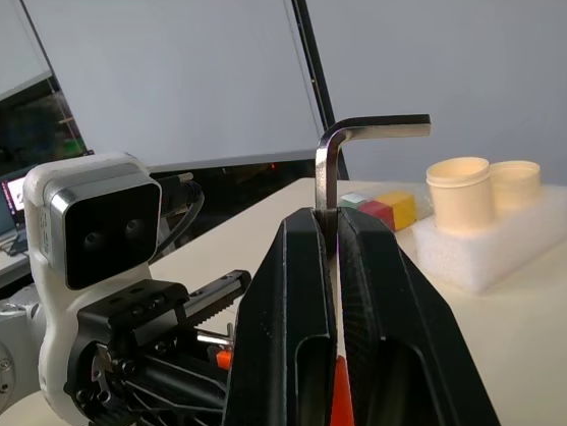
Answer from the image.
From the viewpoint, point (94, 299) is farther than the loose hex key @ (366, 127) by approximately 2.6 inches.
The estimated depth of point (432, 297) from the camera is 2.7 inches.
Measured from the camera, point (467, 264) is 15.1 inches away.
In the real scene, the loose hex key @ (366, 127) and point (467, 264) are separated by 13.1 inches, point to point.
